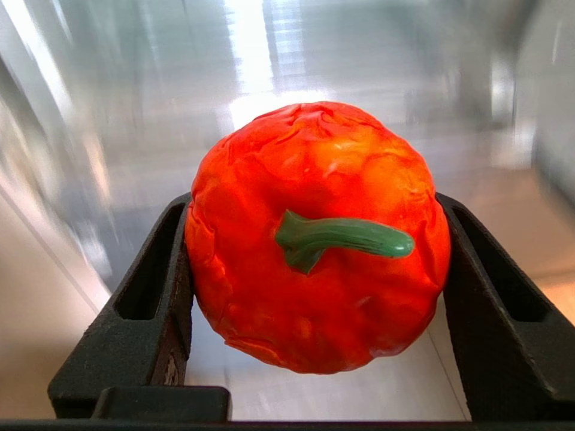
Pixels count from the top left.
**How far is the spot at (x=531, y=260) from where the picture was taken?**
0.899 metres

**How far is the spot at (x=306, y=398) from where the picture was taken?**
1.019 metres

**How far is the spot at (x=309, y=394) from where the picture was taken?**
1.025 metres

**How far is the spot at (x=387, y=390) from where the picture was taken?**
1.032 metres

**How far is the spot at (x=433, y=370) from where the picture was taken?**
1.061 metres

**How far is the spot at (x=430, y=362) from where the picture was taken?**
1.074 metres

